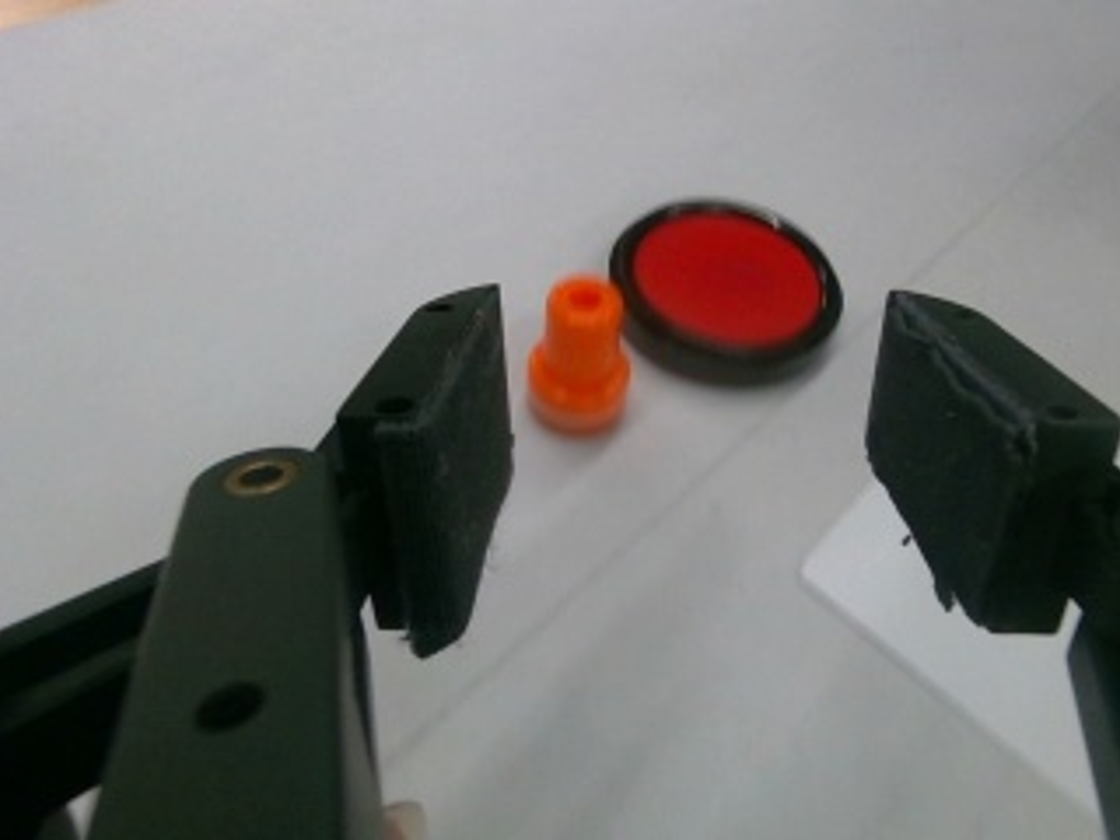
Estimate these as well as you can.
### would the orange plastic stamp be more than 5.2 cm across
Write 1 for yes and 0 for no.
0

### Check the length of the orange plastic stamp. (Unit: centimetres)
My estimate is 3.8 cm.

